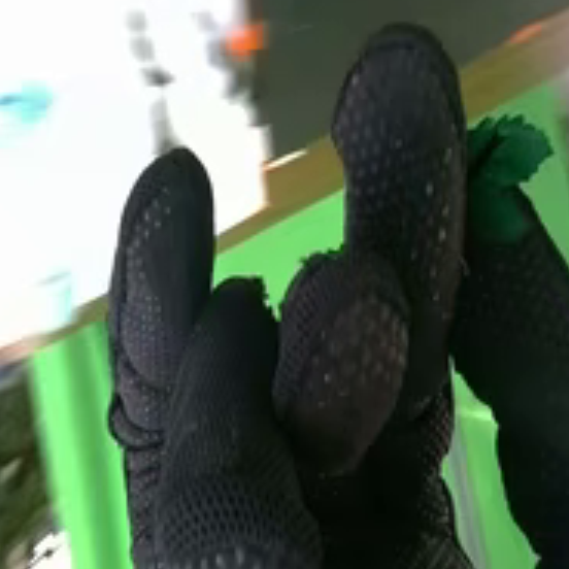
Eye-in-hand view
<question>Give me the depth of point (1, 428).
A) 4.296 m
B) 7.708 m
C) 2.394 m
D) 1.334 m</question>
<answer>C</answer>
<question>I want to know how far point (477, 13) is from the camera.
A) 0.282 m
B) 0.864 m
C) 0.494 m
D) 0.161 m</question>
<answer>A</answer>
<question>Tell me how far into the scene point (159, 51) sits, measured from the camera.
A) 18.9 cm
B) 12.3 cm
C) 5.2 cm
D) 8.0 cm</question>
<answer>A</answer>
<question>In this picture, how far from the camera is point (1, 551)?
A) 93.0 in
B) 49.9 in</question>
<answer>A</answer>
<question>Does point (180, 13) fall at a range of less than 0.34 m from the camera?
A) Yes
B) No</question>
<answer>A</answer>
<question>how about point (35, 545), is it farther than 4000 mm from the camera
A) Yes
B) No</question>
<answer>B</answer>
